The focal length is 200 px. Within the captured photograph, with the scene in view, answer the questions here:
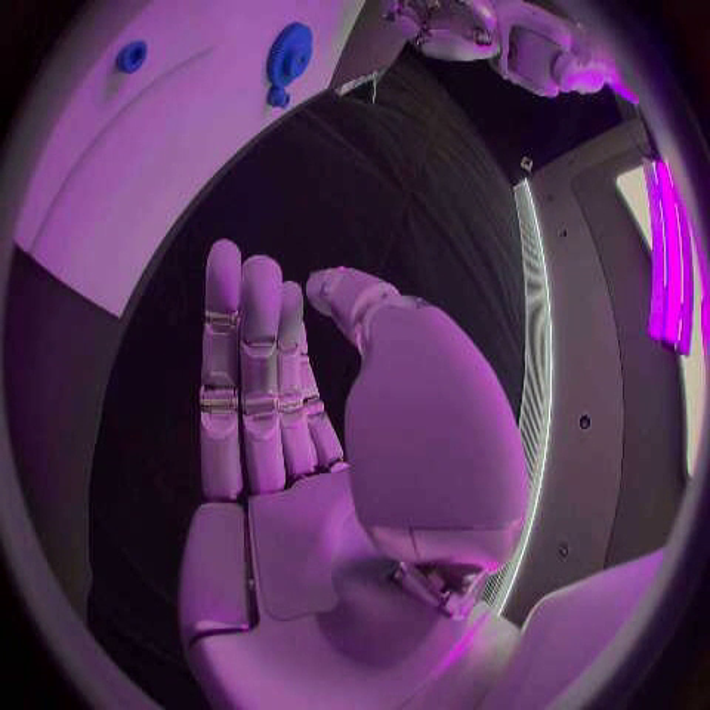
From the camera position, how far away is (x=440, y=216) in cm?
86.4

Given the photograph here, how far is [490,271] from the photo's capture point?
1059 mm

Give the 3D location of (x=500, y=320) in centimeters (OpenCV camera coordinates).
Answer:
(100.7, -18.7, 109.9)

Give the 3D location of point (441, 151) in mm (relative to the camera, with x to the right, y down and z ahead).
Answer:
(576, -1028, 922)

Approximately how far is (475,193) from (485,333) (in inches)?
32.20

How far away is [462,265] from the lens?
3.025 feet

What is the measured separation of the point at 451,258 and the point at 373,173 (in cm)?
50.4

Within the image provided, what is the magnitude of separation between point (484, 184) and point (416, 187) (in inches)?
36.70

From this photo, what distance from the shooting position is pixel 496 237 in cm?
113.9

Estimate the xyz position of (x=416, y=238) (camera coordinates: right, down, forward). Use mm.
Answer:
(288, -405, 782)

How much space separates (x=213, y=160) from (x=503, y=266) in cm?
167.7

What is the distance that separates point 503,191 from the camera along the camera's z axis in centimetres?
133.0

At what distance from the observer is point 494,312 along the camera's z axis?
106.3 centimetres

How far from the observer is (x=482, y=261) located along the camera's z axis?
1.023m

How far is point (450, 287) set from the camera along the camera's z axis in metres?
0.867

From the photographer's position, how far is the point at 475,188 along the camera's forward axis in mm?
1063

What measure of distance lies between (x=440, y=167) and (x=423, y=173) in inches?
7.81

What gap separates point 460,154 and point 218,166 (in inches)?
64.29
